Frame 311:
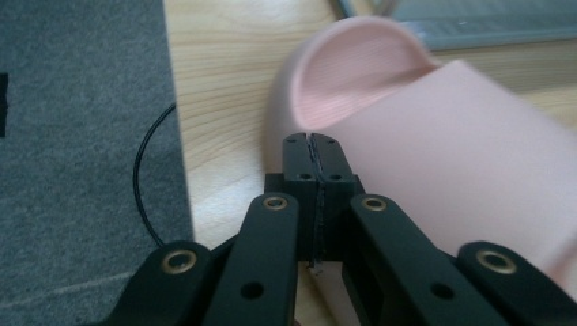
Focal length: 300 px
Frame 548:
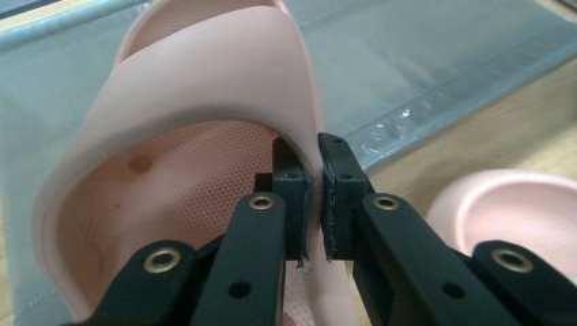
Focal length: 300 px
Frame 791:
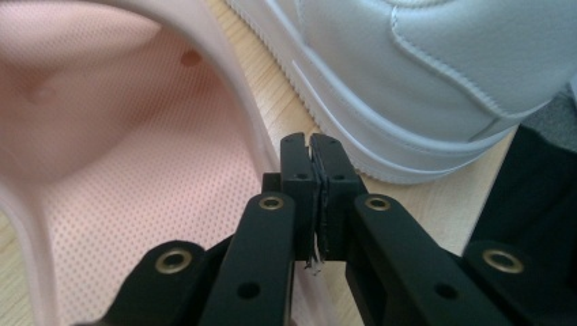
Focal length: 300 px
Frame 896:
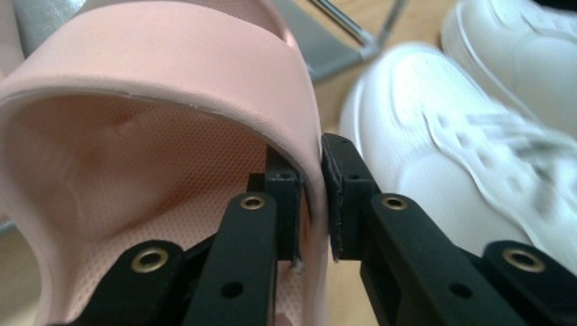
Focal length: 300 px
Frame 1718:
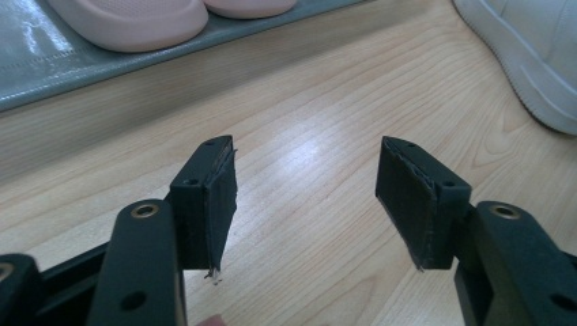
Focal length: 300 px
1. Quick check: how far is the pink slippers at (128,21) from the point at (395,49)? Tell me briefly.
~0.239 meters
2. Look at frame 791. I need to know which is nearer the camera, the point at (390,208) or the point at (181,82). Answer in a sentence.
That would be the point at (390,208).
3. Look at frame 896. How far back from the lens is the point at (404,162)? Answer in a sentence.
It's roughly 0.160 meters from the lens.
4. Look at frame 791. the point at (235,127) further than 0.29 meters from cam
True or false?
false
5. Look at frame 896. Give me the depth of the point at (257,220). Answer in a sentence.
The depth is 0.069 meters.
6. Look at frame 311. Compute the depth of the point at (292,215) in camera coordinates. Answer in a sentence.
The depth is 0.072 meters.
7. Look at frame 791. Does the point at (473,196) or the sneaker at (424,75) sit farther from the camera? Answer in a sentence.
The point at (473,196) is the more distant one.
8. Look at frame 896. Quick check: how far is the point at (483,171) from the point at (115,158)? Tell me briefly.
Around 0.157 meters, point to point.
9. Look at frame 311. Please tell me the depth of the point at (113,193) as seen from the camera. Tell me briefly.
Around 0.746 meters.
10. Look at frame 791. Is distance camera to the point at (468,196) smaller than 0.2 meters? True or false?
true
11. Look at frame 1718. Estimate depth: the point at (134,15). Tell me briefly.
About 0.178 meters.
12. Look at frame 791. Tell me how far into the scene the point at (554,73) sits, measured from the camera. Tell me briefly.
Close to 0.084 meters.
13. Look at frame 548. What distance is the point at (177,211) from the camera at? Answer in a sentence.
The point at (177,211) sits about 0.133 meters away.
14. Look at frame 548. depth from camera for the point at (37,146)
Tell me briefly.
About 0.202 meters.
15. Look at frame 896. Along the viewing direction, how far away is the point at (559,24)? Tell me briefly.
Around 0.246 meters.
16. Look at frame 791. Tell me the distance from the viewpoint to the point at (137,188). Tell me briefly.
Depth: 0.134 meters.
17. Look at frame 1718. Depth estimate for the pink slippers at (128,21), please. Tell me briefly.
Estimated at 0.176 meters.
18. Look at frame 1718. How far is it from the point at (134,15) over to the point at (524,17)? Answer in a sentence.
I'd say 0.381 meters.
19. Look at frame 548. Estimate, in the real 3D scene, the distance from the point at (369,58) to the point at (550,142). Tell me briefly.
Looks like 0.133 meters.
